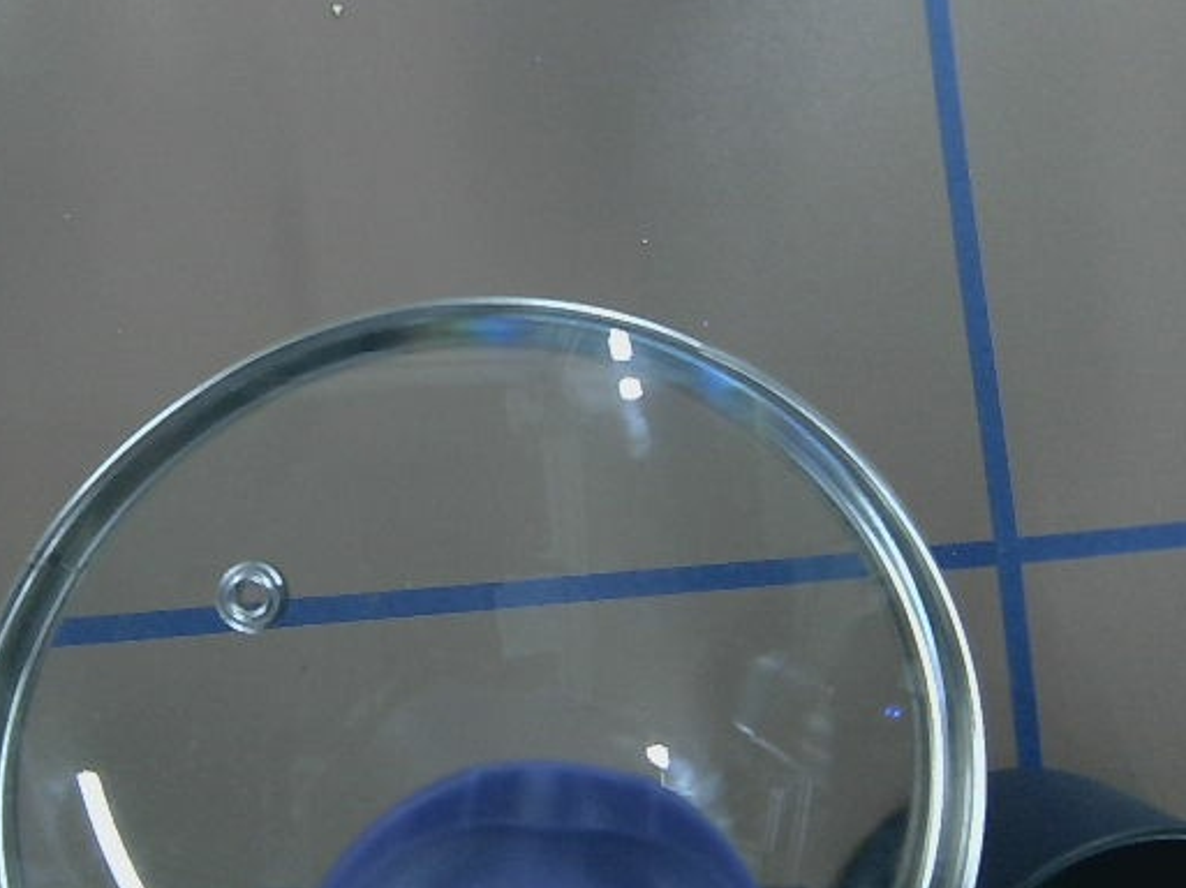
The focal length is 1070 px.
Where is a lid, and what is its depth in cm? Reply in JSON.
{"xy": [438, 542], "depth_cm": 39.7}
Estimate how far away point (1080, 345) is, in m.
0.43
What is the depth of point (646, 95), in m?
0.42
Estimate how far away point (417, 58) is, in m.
0.42
